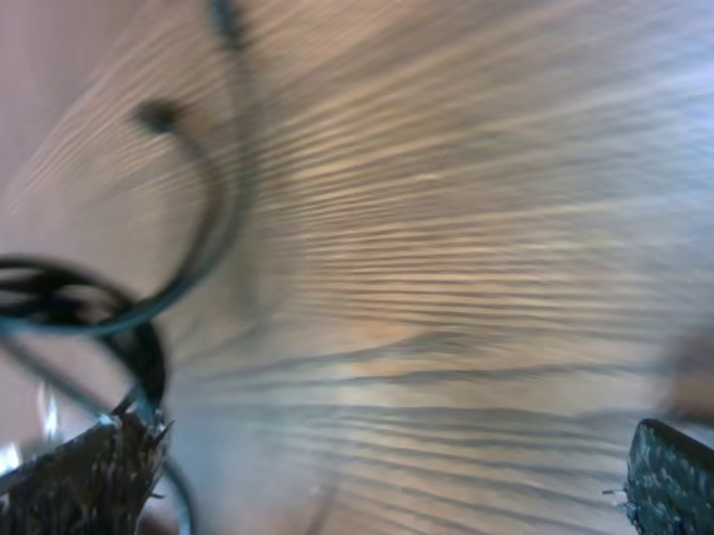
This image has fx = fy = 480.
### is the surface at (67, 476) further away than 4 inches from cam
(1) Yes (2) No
(2)

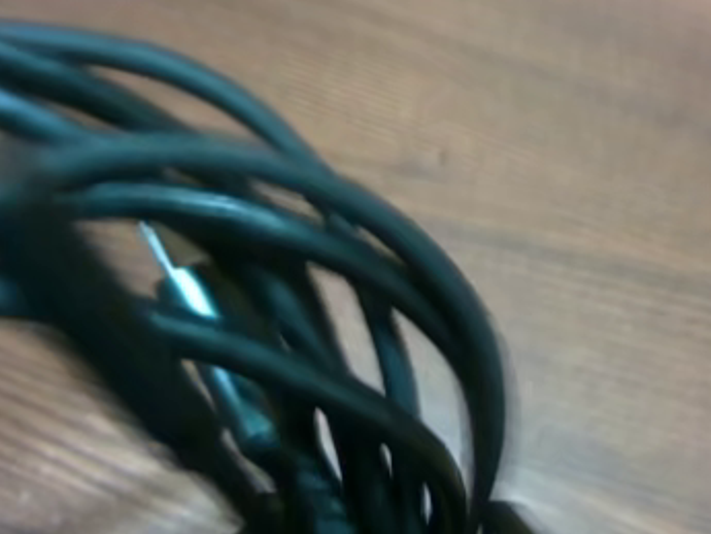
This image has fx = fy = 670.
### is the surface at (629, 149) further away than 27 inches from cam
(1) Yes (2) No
(2)

